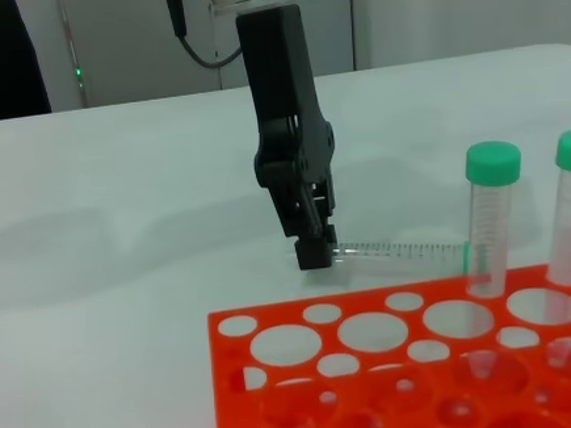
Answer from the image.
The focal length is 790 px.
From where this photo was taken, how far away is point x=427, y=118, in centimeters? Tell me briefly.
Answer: 70.8 centimetres from the camera.
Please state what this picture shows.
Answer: The picture shows a black gripper finger beside a clear graduated tube lying on a white table, with a red rack and green-capped tubes in the foreground.
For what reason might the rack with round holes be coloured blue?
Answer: The rack is red rather than blue.
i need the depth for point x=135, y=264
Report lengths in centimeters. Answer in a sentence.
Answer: Its depth is about 52.0 centimetres.
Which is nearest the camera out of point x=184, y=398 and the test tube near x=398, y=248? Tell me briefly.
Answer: Going with point x=184, y=398.
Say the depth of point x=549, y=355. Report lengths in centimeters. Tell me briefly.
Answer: About 31.9 centimetres.
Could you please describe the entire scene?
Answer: A red rack with round holes occupies the lower right of a white table, and clear tubes with green caps stand at its right side. Behind the rack, a black mechanical finger reaches down towards a transparent graduated tube lying on its side. Pale panels and a dark cable are visible in the background.
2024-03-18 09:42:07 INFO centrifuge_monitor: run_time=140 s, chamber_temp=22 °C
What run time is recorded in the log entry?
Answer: The recorded run time is 140 s.
